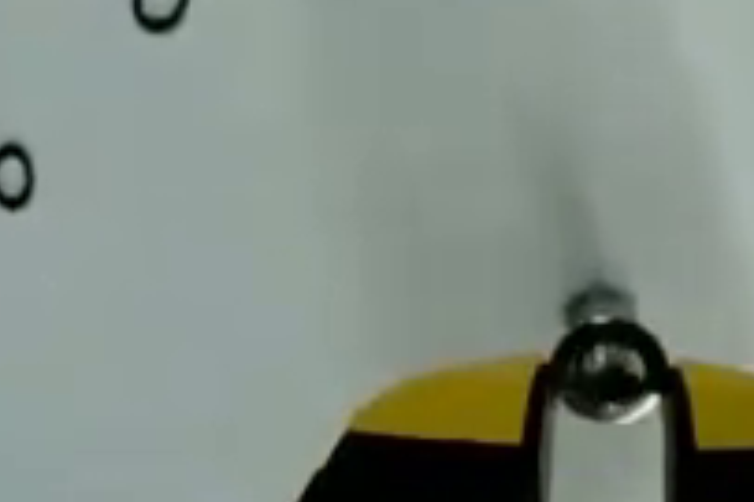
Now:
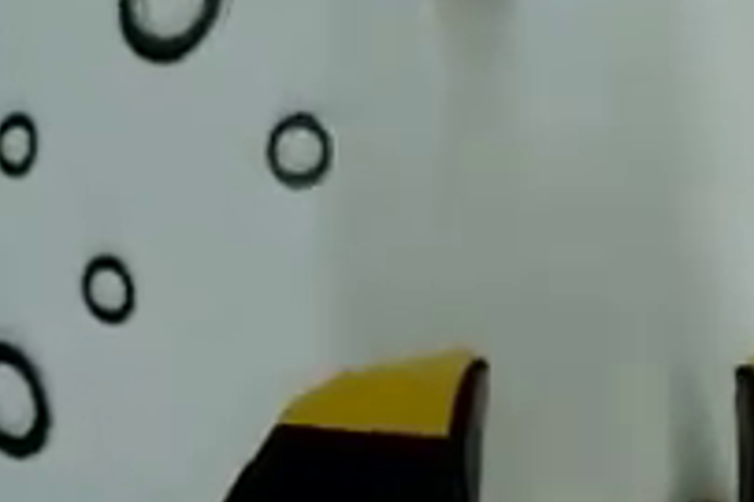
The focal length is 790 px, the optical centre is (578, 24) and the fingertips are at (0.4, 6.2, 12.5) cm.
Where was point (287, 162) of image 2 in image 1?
[150, 10]
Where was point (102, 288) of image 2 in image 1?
[5, 176]
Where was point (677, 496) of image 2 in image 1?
[573, 277]
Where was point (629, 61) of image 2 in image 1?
out of view
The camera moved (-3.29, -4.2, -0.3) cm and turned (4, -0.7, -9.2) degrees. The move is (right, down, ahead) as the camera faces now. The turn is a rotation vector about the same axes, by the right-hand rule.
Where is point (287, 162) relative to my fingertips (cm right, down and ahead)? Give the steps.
Match in image 1: (150, 10)
Lens distortion: too large to triangulate
Depth ≈ 18.6 cm
Right of the camera ≈ -7.3 cm
Down from the camera ≈ 3.4 cm
From the fingertips = (right, down, depth) - fingertips = (-7.3, 3.4, 18.6) - (0.4, 6.2, 12.5) = (-7.7, -2.8, 6.1) cm
If I closed now, would that point be between the fingertips? no
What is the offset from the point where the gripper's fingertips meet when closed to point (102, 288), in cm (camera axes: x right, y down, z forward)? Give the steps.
Match in image 1: (5, 176)
Lens distortion: too large to triangulate
Depth ≈ 17.5 cm
Right of the camera ≈ -12.7 cm
Down from the camera ≈ 7.0 cm
From the fingertips = (right, down, depth) - fingertips = (-12.7, 7.0, 17.5) - (0.4, 6.2, 12.5) = (-13.1, 0.8, 5.0) cm
If I closed now, would that point be between the fingertips? no
